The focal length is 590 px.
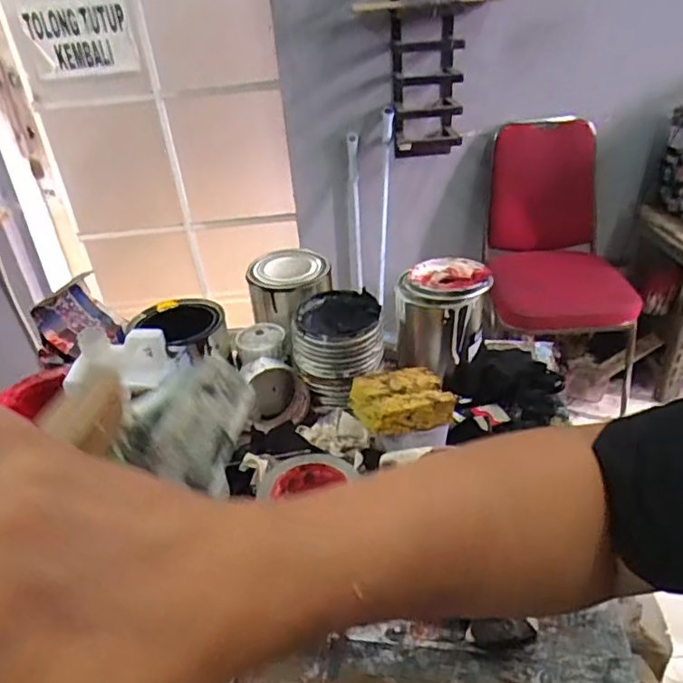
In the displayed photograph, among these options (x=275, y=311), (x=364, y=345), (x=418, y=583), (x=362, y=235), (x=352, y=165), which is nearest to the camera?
(x=418, y=583)

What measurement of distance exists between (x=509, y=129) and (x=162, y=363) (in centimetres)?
170.2

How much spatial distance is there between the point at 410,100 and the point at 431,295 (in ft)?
4.147

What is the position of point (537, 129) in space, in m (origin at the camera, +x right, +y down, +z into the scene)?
(0.637, -0.687, 1.902)

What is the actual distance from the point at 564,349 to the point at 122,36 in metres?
1.901

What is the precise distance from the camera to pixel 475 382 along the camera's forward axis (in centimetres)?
72.2

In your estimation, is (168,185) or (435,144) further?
(168,185)

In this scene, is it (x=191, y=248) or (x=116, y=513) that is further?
(x=191, y=248)

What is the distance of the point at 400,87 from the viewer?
5.662ft

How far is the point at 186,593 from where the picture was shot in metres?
0.180

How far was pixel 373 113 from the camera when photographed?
1812mm

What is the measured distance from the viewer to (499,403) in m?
0.718

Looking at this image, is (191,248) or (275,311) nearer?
(275,311)

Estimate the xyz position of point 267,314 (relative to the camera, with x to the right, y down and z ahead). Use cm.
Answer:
(-9.5, -3.4, 75.5)

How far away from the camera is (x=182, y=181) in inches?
85.50

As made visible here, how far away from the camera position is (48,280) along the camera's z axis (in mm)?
2183

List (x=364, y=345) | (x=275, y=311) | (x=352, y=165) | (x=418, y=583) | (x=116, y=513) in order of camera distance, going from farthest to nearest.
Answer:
(x=352, y=165), (x=275, y=311), (x=364, y=345), (x=418, y=583), (x=116, y=513)

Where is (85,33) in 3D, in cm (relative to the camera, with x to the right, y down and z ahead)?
(-81.9, -98.7, 187.5)

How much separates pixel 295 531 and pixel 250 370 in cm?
45.8

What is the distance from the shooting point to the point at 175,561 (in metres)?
0.185

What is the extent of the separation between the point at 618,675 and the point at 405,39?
5.550ft

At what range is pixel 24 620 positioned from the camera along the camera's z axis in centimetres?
15.0

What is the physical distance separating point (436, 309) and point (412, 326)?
4.3 cm
